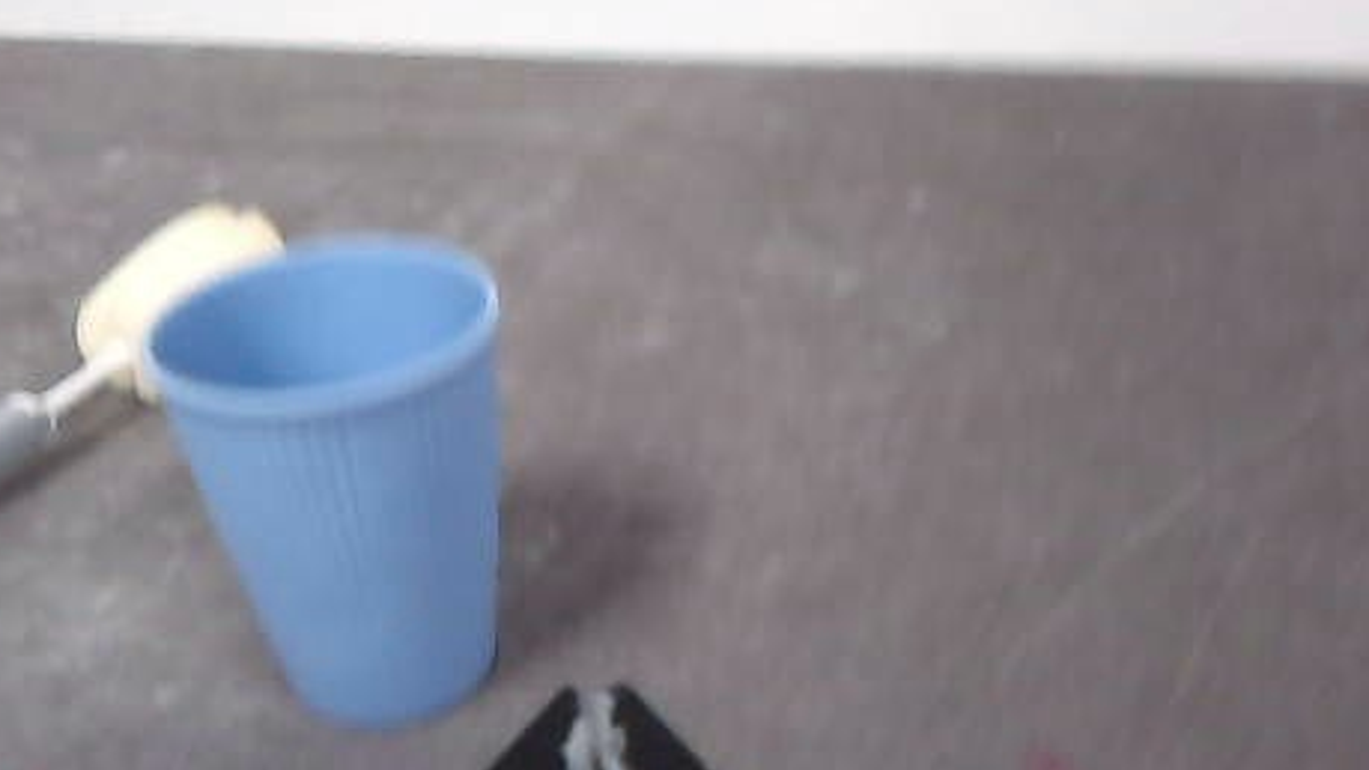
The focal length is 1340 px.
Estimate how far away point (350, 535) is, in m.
0.305
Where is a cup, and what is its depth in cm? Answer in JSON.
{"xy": [371, 538], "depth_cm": 30.7}
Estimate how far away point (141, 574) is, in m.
0.409
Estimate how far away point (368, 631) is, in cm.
32.6
